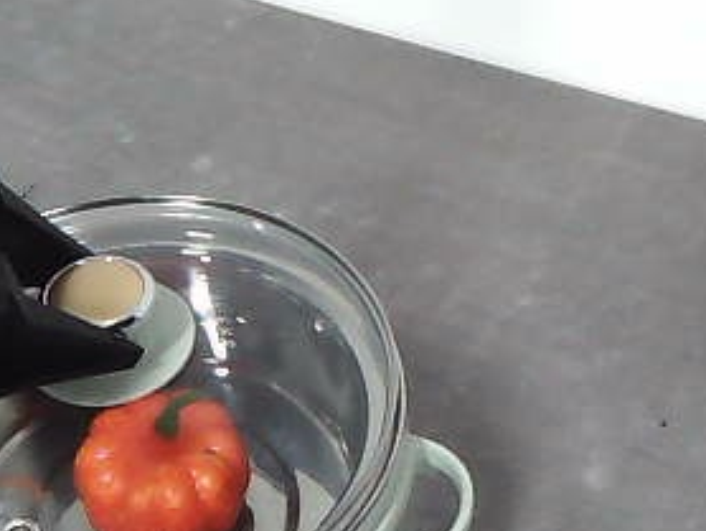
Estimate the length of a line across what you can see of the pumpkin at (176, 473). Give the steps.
Physical size ≈ 7.7 cm
Endpoints: (81, 507), (244, 450)
Size in pixels = √((244 - 81)² + (507 - 450)²) = 173 px
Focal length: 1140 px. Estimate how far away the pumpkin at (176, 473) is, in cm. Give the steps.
Distance = focal length · physical size / size in pixels = 1140 · 7.7 / 173 = 50.7 cm
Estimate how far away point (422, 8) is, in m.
0.89
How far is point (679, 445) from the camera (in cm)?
65.5
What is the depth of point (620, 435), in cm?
65.9
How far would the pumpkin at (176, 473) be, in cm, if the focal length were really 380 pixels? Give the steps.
Distance = focal length · physical size / size in pixels = 380 · 7.7 / 173 = 16.9 cm
